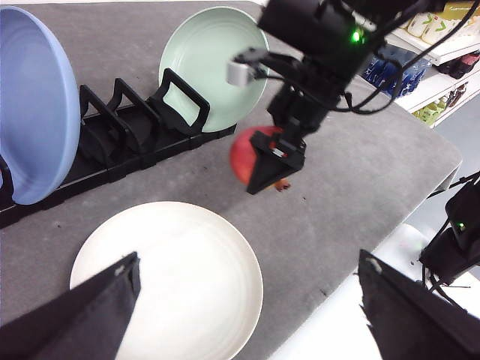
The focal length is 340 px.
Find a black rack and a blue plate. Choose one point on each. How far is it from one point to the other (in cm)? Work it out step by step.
Black rack: pixel (124, 140), depth ≈ 43.5 cm
Blue plate: pixel (39, 93), depth ≈ 37.6 cm
Offset in the image plane ≈ 8.4 cm
Depth offset = 43.5 − 37.6 = 5.9 cm
Straight-line distance = √(offset in the image plane² + depth offset²) = √(8.4² + 5.9²) = 10.3 cm
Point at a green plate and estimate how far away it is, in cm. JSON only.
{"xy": [200, 48], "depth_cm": 58.6}
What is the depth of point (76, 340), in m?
0.085
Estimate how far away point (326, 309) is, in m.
0.437
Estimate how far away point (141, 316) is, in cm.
35.3
